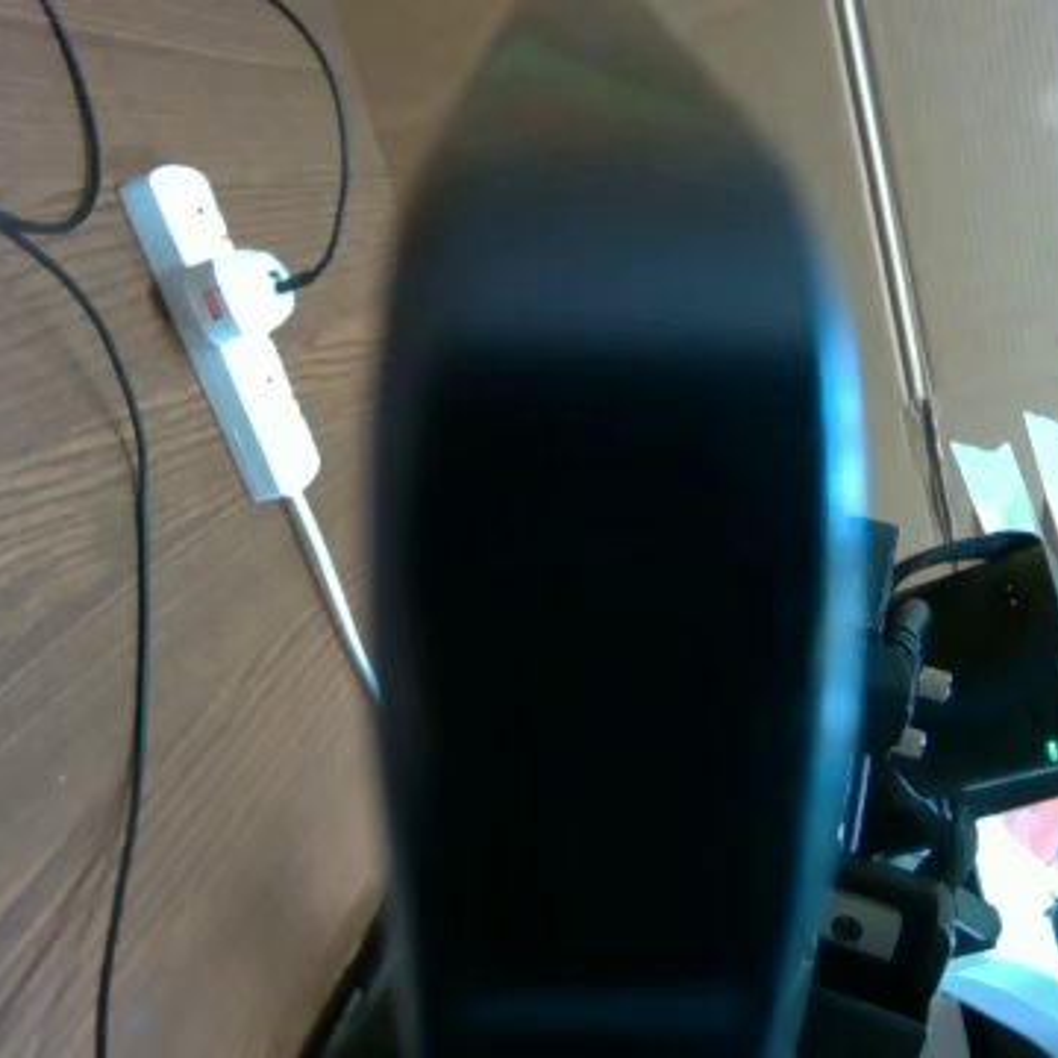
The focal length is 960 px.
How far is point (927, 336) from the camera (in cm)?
89.2
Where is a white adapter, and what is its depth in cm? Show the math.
Pixel: (216, 277)
Edges: (172, 165), (311, 483)
Size in pixels = sqrt((311 - 172)^2 + (483 - 165)^2) = 347 px
True size ≈ 20.7 cm
Depth = focal length * true size / size in pixels = 960 * 20.7 / 347 = 57.3 cm
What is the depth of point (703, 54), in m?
0.839
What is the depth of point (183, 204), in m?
0.566
